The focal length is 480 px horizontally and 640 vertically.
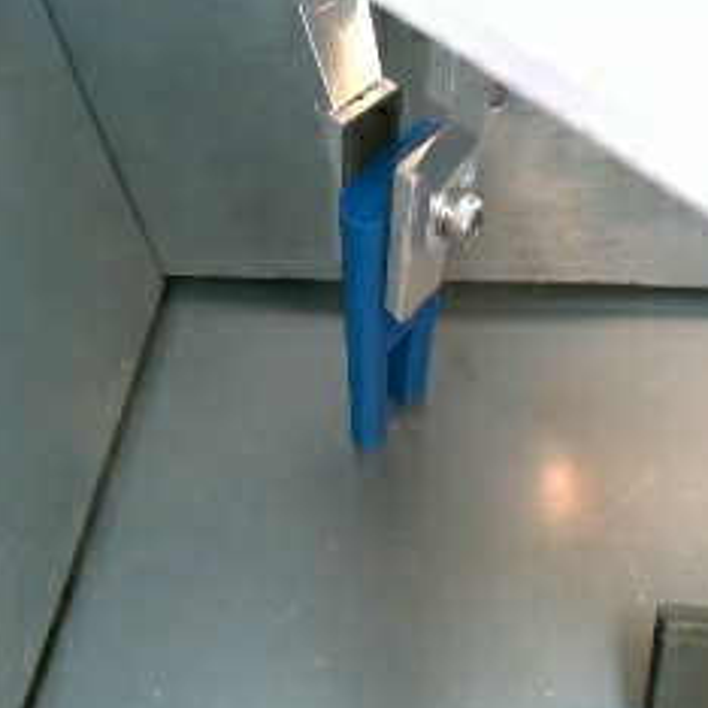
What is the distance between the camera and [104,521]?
200 mm

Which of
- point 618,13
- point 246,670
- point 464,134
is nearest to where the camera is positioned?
point 618,13

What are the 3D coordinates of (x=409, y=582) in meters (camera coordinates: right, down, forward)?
(0.021, 0.065, 0.179)

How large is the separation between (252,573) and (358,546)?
42 mm

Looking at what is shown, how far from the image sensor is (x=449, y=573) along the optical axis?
0.180 metres

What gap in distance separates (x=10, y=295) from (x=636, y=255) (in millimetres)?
276

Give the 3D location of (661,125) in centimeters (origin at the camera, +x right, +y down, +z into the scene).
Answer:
(4.0, -2.3, 6.2)

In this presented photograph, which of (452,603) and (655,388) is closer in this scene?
(452,603)

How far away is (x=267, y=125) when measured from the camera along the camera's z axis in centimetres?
23.5

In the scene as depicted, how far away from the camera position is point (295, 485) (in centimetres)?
20.1

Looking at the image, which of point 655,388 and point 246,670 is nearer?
point 246,670

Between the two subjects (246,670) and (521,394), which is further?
(521,394)

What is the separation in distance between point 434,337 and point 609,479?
0.088 metres

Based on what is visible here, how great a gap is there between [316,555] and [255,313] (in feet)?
0.337

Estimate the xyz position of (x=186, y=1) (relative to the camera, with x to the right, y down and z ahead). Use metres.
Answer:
(-0.083, -0.131, 0.234)

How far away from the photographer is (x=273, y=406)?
0.220 meters

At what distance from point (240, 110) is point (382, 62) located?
2.84 inches

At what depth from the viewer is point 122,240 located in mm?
238

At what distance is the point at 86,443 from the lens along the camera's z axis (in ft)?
0.655

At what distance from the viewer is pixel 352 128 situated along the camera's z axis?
12.9 centimetres

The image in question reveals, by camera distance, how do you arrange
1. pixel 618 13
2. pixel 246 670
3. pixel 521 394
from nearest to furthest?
pixel 618 13
pixel 246 670
pixel 521 394

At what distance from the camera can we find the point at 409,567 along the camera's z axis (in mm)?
182

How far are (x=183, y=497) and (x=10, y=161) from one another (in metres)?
0.136
